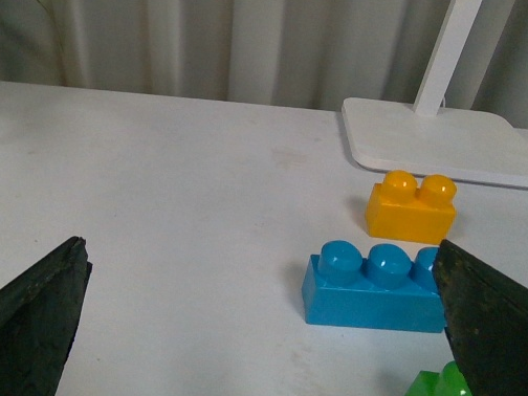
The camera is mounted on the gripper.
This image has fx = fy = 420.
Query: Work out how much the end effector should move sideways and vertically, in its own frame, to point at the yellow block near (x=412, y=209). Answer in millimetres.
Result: right by 155 millimetres, then down by 134 millimetres
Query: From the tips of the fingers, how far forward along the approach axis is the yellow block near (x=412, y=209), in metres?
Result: approximately 0.212 metres
